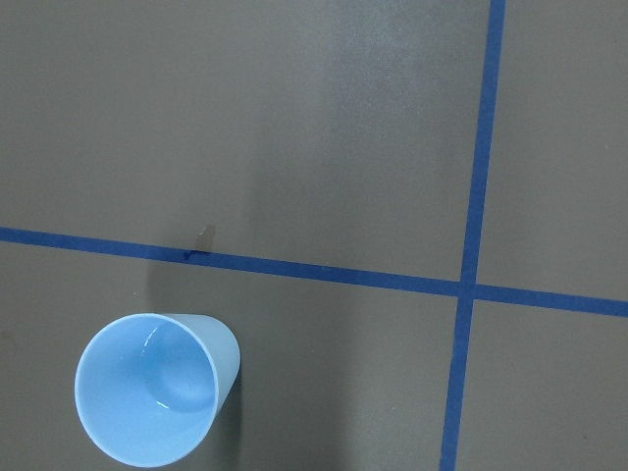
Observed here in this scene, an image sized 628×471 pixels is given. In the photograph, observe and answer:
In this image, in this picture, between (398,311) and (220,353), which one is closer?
(220,353)

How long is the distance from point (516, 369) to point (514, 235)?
8.7 cm

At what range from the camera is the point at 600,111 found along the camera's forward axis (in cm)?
29.2

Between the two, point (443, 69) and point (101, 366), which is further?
point (443, 69)

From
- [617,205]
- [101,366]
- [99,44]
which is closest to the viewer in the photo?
[101,366]

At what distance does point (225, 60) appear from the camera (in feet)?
1.040

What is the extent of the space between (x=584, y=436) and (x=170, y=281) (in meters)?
0.290

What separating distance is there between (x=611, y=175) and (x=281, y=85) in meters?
0.225

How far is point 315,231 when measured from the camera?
307 mm

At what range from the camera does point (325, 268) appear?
305mm

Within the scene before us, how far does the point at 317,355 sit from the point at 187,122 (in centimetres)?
18.5

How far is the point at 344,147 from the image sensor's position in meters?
0.307

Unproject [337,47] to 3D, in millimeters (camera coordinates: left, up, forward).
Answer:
(-16, 127, 310)

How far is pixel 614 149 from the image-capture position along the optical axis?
29.0 cm

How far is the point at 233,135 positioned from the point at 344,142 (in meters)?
0.078

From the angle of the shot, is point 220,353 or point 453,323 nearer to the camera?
point 220,353

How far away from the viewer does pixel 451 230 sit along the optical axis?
29.8cm

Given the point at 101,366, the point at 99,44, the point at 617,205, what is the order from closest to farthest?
the point at 101,366
the point at 617,205
the point at 99,44

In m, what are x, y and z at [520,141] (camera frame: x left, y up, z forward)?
(-0.135, 0.060, 0.296)

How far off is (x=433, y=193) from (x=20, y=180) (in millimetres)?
295

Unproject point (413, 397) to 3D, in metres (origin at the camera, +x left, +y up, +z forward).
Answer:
(-0.065, -0.108, 0.297)

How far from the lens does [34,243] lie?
32.6 centimetres

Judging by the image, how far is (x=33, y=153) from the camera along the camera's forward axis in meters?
0.329
